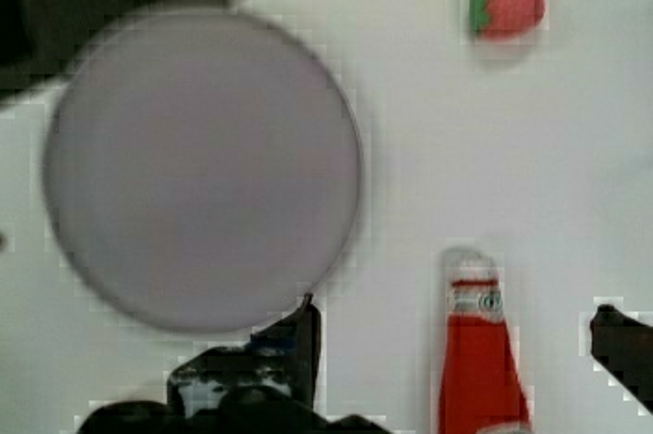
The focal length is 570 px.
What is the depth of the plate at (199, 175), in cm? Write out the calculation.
Actual size ≈ 21.5 cm
Edge pixels: (43, 169), (362, 169)
Size in the image = 362 - 43 = 319 px
Distance = focal length * actual size / size in the image = 570 * 21.5 / 319 = 38.4 cm
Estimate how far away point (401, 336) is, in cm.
42.0
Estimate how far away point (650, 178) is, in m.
0.42
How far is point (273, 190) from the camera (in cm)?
39.5
